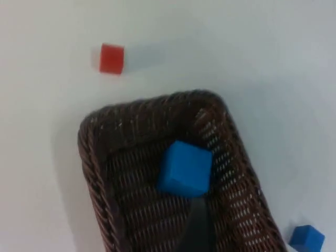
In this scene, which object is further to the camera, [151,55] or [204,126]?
[151,55]

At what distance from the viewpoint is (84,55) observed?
0.445 m

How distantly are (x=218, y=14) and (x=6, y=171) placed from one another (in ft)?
1.324

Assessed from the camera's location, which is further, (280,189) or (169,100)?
(280,189)

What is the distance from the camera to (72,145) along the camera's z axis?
15.79 inches

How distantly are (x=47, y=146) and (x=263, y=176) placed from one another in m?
0.297

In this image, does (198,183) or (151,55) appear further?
(151,55)

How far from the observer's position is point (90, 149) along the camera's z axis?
337 mm

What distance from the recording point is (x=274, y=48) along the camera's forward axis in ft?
1.838

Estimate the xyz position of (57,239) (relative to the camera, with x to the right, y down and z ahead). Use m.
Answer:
(-0.126, 0.120, 0.363)

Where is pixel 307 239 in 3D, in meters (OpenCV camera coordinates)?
(0.181, 0.141, 0.426)

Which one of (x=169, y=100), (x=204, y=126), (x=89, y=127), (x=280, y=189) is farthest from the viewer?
(x=280, y=189)

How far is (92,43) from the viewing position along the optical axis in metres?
0.455

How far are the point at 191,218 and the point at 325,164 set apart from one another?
18.74 inches

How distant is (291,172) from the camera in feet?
1.594

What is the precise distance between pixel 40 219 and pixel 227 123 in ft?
0.803

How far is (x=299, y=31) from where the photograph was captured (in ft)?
1.948

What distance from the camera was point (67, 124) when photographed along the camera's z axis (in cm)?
40.8

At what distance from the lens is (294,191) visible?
477mm

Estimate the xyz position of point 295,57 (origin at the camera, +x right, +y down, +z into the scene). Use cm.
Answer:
(21.9, -13.0, 56.9)

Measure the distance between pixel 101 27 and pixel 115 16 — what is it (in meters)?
0.029

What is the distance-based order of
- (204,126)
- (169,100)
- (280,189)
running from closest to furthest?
1. (169,100)
2. (204,126)
3. (280,189)

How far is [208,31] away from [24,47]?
0.915ft
